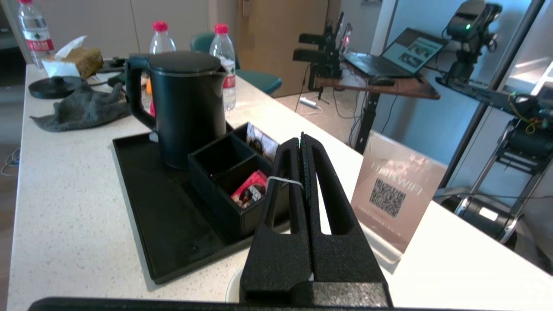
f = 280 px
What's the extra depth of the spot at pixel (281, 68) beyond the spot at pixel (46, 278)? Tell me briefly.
Close to 2357 millimetres.

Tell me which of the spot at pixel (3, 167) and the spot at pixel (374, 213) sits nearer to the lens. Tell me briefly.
The spot at pixel (374, 213) is nearer the lens.

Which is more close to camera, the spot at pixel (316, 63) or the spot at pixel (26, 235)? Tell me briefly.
The spot at pixel (26, 235), I think.

